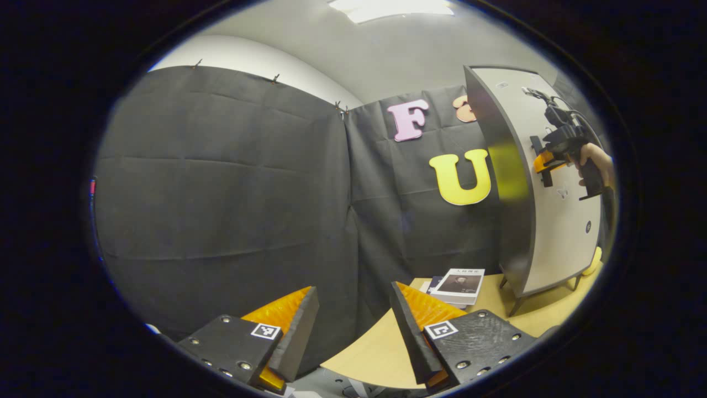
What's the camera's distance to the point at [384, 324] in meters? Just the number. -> 0.495
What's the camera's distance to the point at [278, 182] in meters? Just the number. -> 0.738
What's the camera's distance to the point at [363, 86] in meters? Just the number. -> 2.246
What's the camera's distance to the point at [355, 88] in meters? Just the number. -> 2.290
